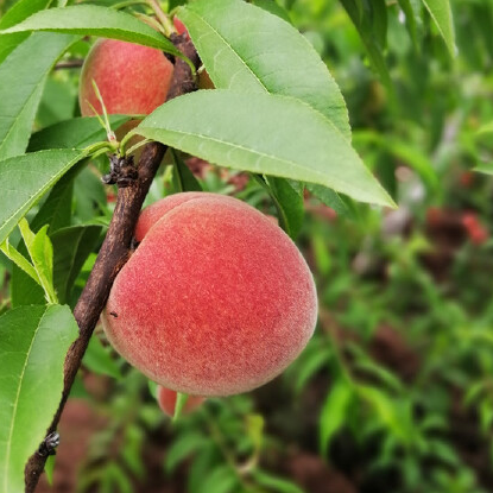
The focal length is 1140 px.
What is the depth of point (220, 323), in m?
0.360
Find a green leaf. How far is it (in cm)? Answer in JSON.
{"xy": [263, 139], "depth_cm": 31.8}
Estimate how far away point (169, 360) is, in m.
0.366
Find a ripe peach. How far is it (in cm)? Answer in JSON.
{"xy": [212, 297], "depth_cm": 36.1}
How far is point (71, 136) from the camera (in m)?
0.413
